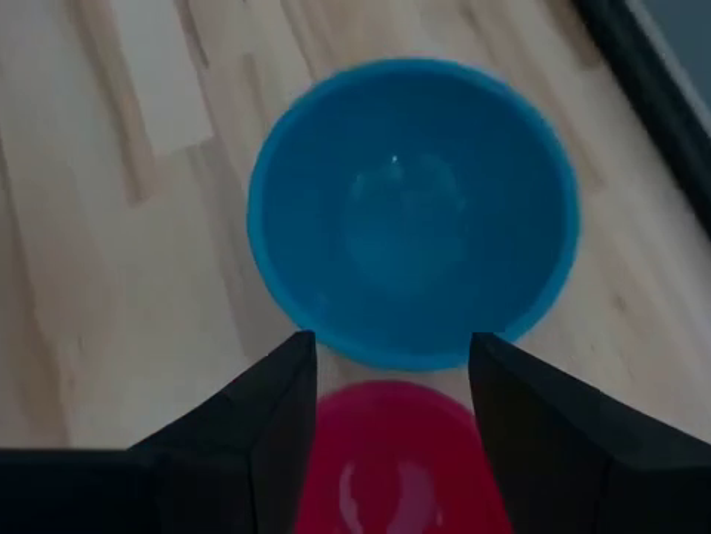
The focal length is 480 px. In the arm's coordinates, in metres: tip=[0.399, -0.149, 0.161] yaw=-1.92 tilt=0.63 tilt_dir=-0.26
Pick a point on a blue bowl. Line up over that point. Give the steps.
Blue bowl: at (412, 209)
Going straight down, the gripper lands at: (378, 380)
Offset right in the image ~ 0.021 m
Offset up in the image ~ 0.095 m
Image right, in the arm's axes = (cos(yaw), sin(yaw)) = (cos(-1.92), sin(-1.92)) = (-0.342, -0.940)
Image up, in the arm's axes = (-sin(yaw), cos(yaw)) = (0.940, -0.342)
Move = offset right * image right + offset up * image up = 0.021 * (-0.342, -0.940) + 0.095 * (0.940, -0.342) = (0.082, -0.052) m
New position = tip + move = (0.399, -0.149) + (0.082, -0.052) = (0.481, -0.201) m
Distance to move = sqrt(0.082**2 + (-0.052)**2) = 0.097 m
Lined up to begin with (within 0.02 m)? 0.097 >= 0.02, so no
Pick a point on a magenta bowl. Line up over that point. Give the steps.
Magenta bowl: at (384, 453)
Going straight down, the gripper lands at: (378, 380)
Offset right in the image ~ 0.002 m
Offset up in the image ~ -0.038 m
Image right, in the arm's axes = (cos(yaw), sin(yaw)) = (cos(-1.92), sin(-1.92)) = (-0.342, -0.940)
Image up, in the arm's axes = (-sin(yaw), cos(yaw)) = (0.940, -0.342)
Move = offset right * image right + offset up * image up = 0.002 * (-0.342, -0.940) + (-0.038) * (0.940, -0.342) = (-0.036, 0.011) m
New position = tip + move = (0.399, -0.149) + (-0.036, 0.011) = (0.363, -0.138) m
Distance to move = sqrt((-0.036)**2 + 0.011**2) = 0.038 m
Lined up to begin with (within 0.02 m)? 0.038 >= 0.02, so no
